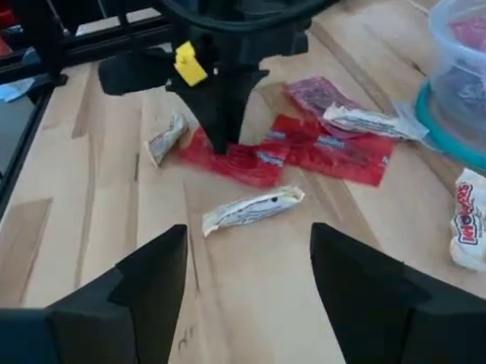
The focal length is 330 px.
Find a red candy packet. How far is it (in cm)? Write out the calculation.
Pixel: (350, 158)
Edges: (267, 136), (386, 163)
Apparent size = sqrt((386 - 267)**2 + (163 - 136)**2) = 122 px
Real size ~ 10.8 cm
Distance = focal length * real size / apparent size = 330 * 10.8 / 122 = 29.2 cm
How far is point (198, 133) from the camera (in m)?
0.348
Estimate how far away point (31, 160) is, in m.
0.373
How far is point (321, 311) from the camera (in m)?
0.203
